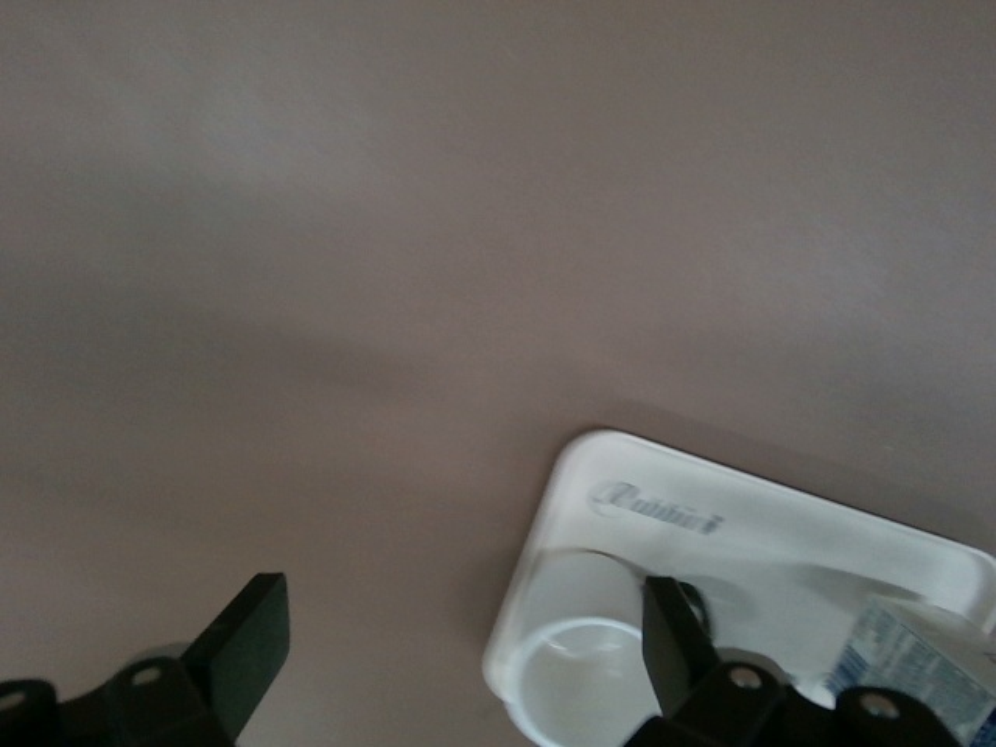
Along the gripper's pointing direction, the white cup at (603, 685) lies ahead of the fingertips by 8.9 inches.
The side-to-side move that centers the gripper on the white cup at (603, 685) is 3.0 inches to the right.
Judging by the wrist camera, the tool tip reaches alignment with the white cup at (603, 685) by moving down.
